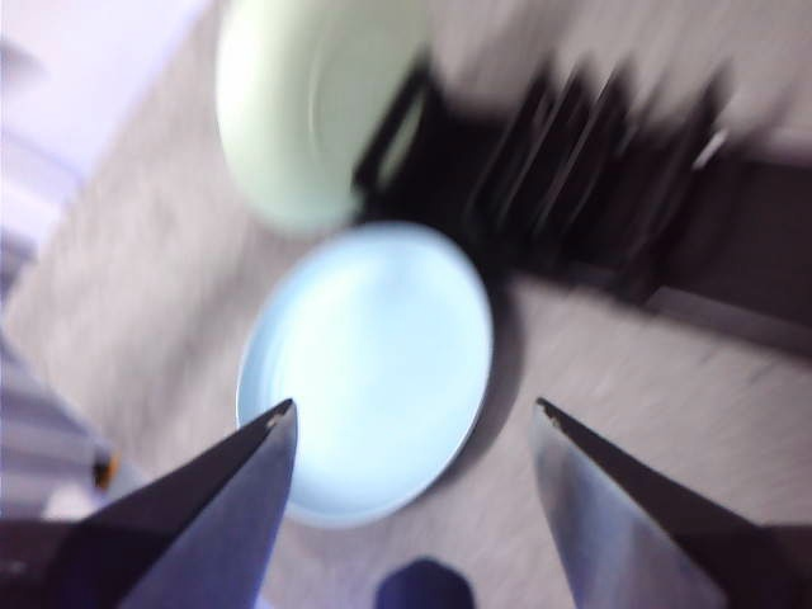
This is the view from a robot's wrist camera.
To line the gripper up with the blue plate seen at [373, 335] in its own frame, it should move 30 millimeters left and 99 millimeters down.
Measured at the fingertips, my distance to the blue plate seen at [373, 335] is 280 millimeters.
